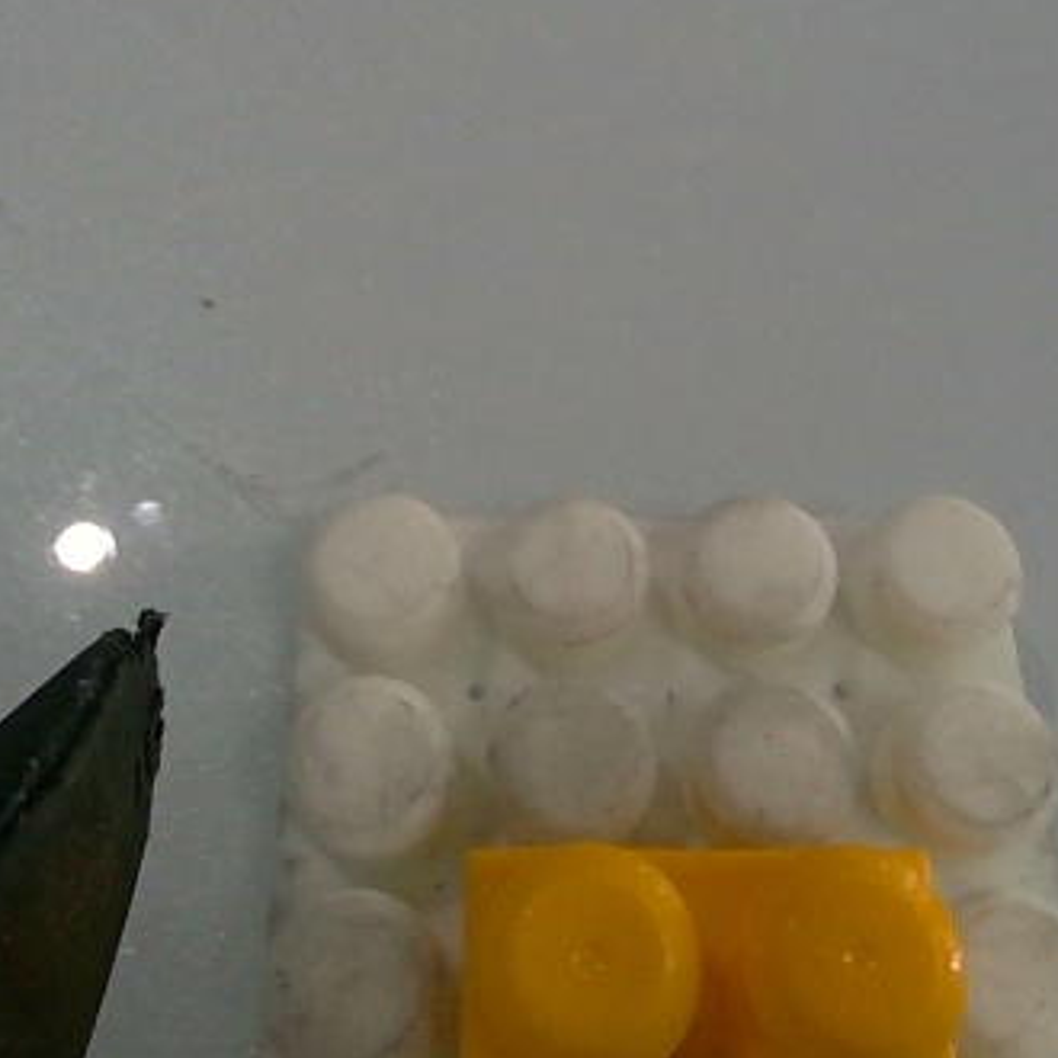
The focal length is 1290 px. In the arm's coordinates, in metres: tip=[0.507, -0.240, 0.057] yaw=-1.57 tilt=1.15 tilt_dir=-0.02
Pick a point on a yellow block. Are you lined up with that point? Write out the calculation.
Yellow block: at (694, 963)
Spot straight below the gripper: (576, 835)
Gap right in the image ≈ 0.014 m
Gap up in the image ≈ -0.014 m
Image right, in the arm's axes = (cos(yaw), sin(yaw)) = (cos(-1.57), sin(-1.57)) = (0.001, -1.000)
Image up, in the arm's axes = (-sin(yaw), cos(yaw)) = (1.000, 0.001)
Move = gap right · image right + gap up · image up = 0.014 · (0.001, -1.000) + (-0.014) · (1.000, 0.001) = (-0.014, -0.014) m
Goal = tip + move = (0.507, -0.240) + (-0.014, -0.014) = (0.493, -0.254) m
Distance to move = √((-0.014)² + (-0.014)²) = 0.01980 m
Lined up (within 0.02 m)? 0.01980 < 0.02, so yes
